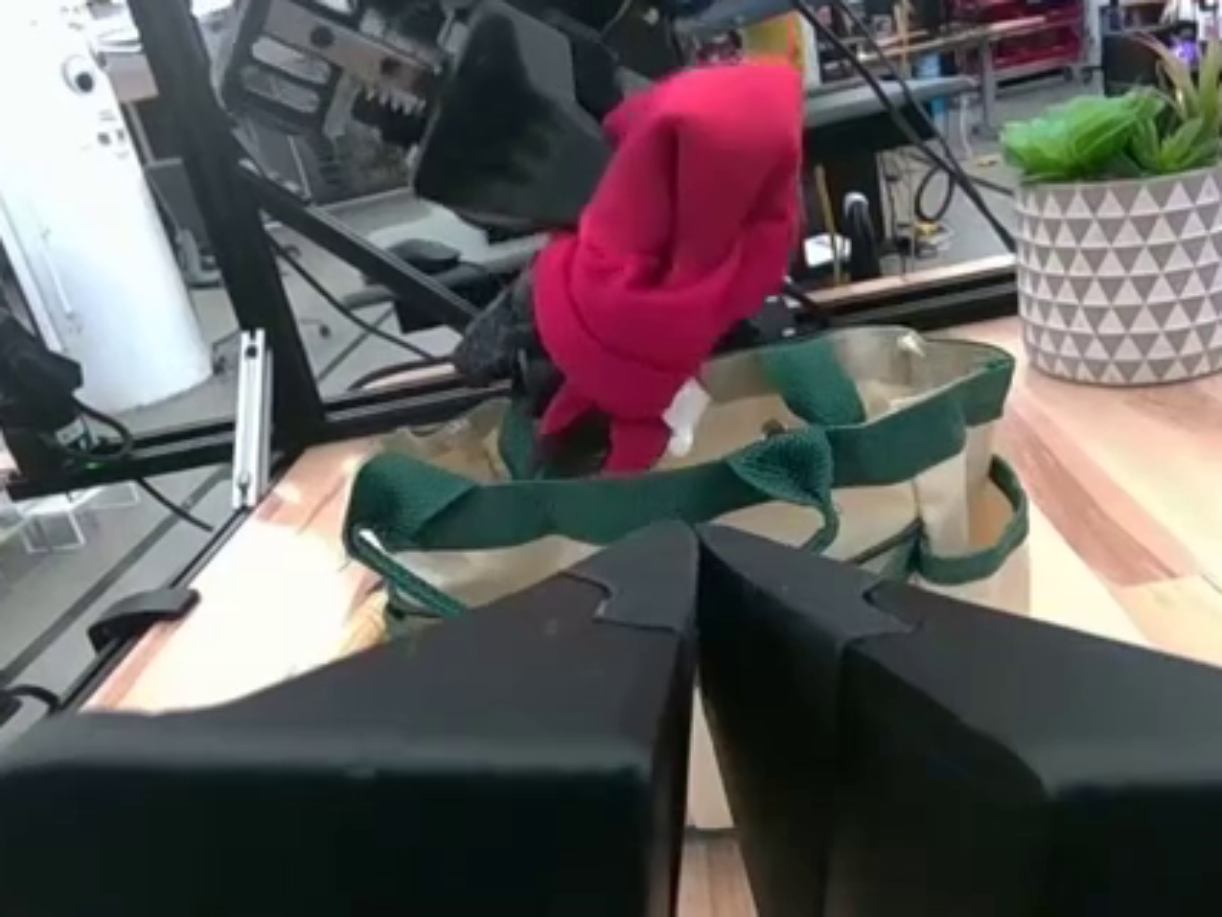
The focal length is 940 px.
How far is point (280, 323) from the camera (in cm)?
76.7
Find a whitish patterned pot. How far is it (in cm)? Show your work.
Location: (1137, 245)
Opposite edges: (1135, 182), (1141, 383)
Apparent size = sqrt((1141 - 1135)^2 + (383 - 182)^2) = 201 px
True size: about 12.1 cm
Distance = focal length * true size / apparent size = 940 * 12.1 / 201 = 56.6 cm
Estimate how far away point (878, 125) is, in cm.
110.5
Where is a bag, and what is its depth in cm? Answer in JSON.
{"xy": [843, 461], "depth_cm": 23.5}
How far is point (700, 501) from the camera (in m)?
0.235
